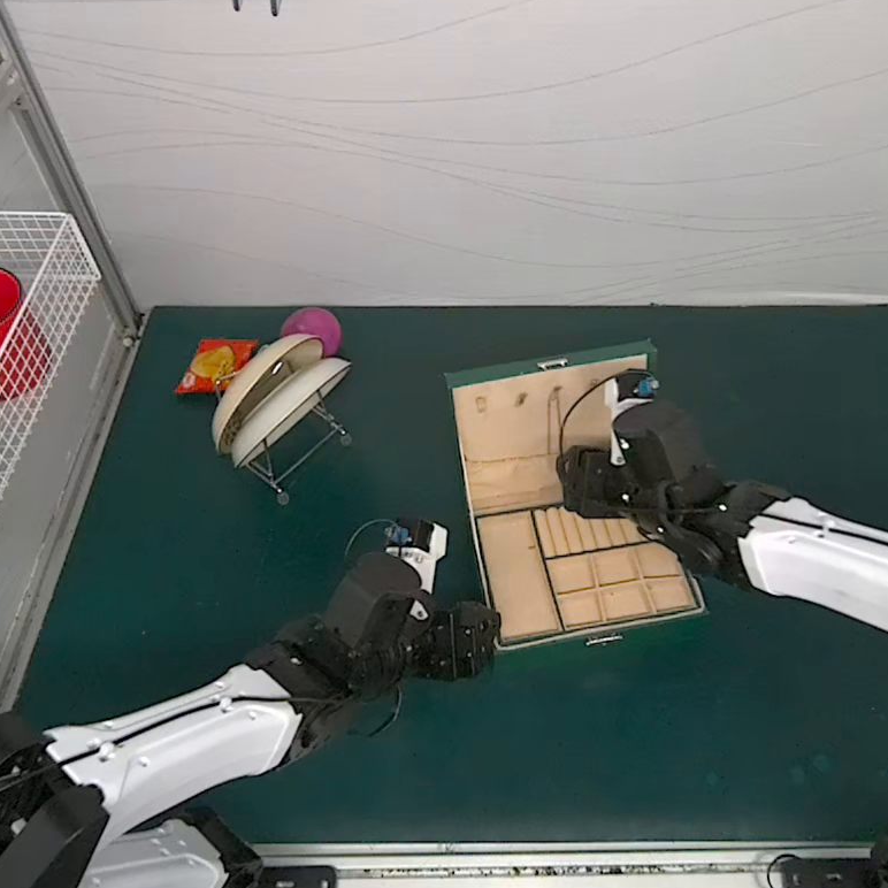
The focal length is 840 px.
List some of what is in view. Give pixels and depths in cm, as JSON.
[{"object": "red snack packet", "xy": [214, 362], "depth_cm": 114.8}, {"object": "wire plate rack", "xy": [321, 425], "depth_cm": 107.8}, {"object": "cream plate front", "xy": [316, 385], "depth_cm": 91.7}, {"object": "pink ball", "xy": [318, 322], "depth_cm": 114.5}]
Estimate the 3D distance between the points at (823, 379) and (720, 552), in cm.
62.0
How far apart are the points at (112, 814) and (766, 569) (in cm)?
45.5
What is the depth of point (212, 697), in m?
0.570
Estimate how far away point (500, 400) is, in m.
0.918
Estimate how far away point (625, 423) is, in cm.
72.8
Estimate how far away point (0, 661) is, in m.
0.952
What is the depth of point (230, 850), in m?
0.654
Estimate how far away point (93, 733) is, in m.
0.491
